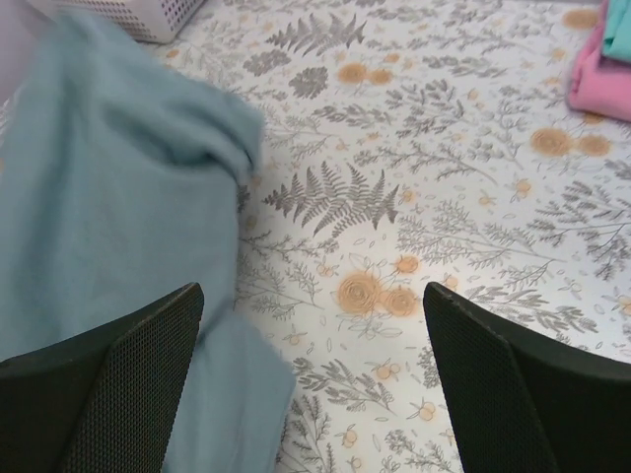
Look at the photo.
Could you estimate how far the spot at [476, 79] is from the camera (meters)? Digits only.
0.475
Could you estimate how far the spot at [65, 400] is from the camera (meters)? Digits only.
0.068
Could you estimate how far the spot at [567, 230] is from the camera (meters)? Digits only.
0.367
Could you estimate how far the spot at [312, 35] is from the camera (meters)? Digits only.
0.582
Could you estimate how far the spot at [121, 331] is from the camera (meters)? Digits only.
0.094
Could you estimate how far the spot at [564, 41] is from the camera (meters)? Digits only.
0.471
